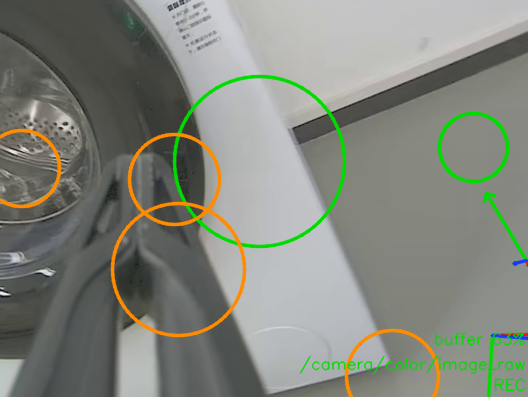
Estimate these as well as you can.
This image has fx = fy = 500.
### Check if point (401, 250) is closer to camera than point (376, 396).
No.

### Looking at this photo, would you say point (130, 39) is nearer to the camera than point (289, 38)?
Yes.

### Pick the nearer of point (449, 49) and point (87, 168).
point (87, 168)

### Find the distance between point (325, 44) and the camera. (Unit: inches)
41

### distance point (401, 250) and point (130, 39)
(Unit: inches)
24

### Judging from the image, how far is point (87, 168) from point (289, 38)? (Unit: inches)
25

